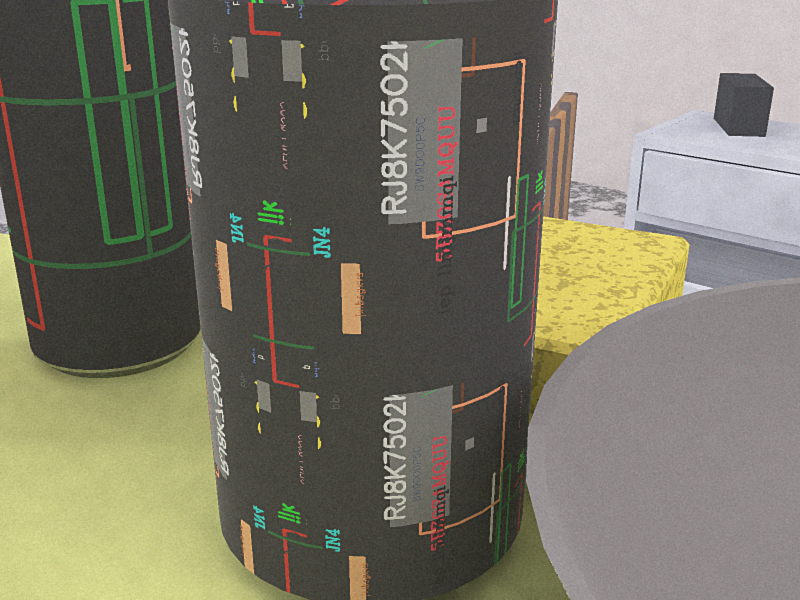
Check: the surface at (x=530, y=178) nearer than 6 centimeters to camera?
=> no
Check: the surface at (x=145, y=223) nearer than 52 centimeters to camera?
=> yes
Check: the surface at (x=596, y=371) nearer than 8.3 centimeters to camera?
=> no
Check: the surface at (x=10, y=289) nearer than 80 centimeters to camera?
=> yes
Check: the surface at (x=310, y=282) nearer than 9 centimeters to camera?
=> no
Check: the surface at (x=220, y=131) nearer than 30 centimeters to camera?
=> yes
Please compute the straight-line distance between the surface at (x=530, y=178) and the surface at (x=10, y=289). Measure in centimetres.
=> ~24.4 centimeters
